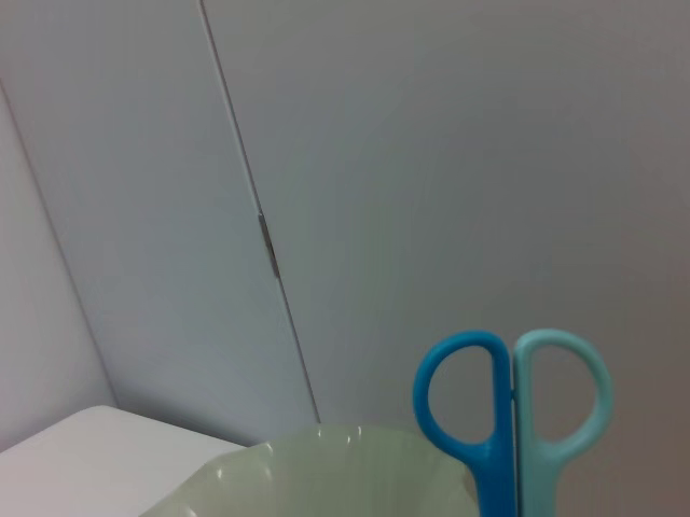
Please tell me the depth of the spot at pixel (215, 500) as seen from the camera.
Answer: 43.9 cm
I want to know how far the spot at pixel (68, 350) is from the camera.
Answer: 77.0 cm
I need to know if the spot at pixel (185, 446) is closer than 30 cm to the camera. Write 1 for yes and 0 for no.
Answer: 0
